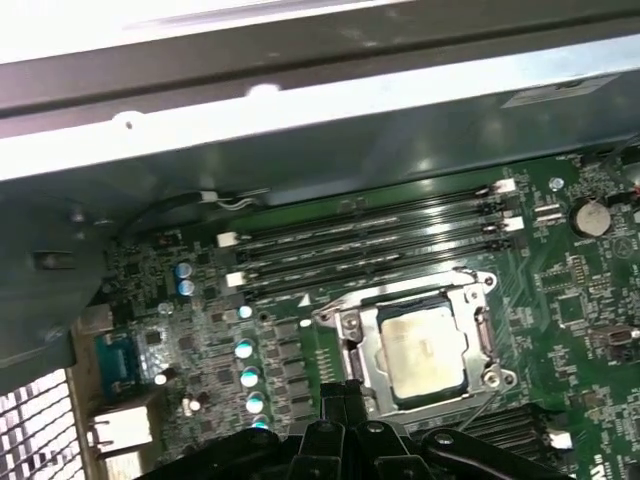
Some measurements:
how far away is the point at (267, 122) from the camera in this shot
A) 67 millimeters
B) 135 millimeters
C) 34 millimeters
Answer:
A
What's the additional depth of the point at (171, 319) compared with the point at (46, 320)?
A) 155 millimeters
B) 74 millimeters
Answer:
B
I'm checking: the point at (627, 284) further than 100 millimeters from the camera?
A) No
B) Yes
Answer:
B
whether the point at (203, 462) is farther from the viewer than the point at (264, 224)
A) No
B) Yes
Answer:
A
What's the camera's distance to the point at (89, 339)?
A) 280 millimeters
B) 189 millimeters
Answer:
B
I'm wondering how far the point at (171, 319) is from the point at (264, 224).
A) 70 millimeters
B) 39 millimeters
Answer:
A
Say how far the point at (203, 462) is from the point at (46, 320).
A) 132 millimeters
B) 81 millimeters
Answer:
B
